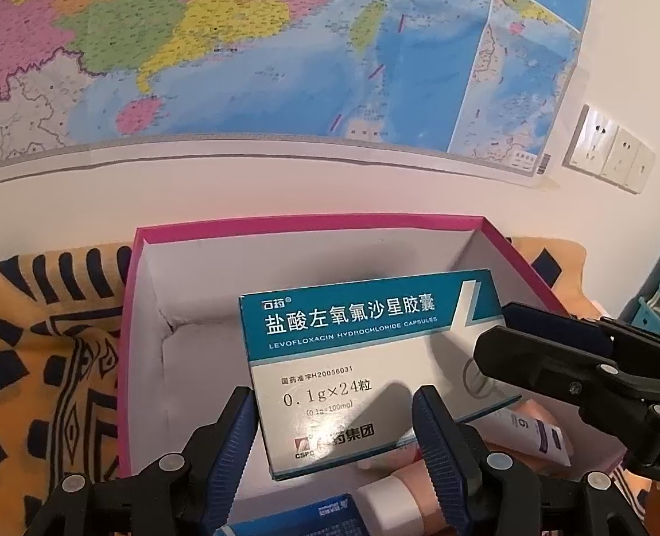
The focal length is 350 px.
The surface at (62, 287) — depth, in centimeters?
24.8 cm
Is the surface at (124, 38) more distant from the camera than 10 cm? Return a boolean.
True
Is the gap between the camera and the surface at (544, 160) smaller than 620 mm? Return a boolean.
True
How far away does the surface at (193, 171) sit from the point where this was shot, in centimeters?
26.9 cm
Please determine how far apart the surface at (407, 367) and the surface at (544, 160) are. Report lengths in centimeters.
35.6 cm
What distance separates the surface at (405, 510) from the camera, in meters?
0.150 m
